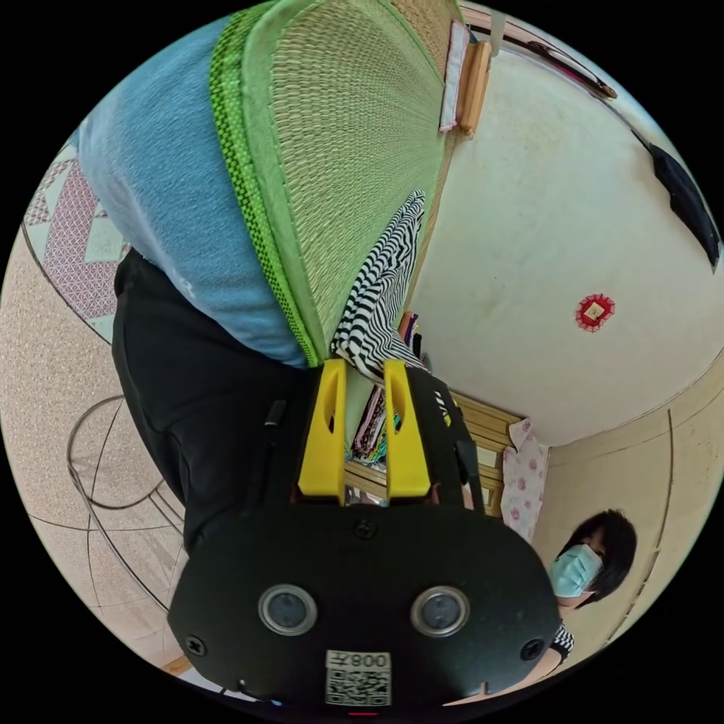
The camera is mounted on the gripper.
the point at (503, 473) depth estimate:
81.9 inches
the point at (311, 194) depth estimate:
4.1 inches
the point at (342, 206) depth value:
5.8 inches
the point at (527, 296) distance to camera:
47.8 inches
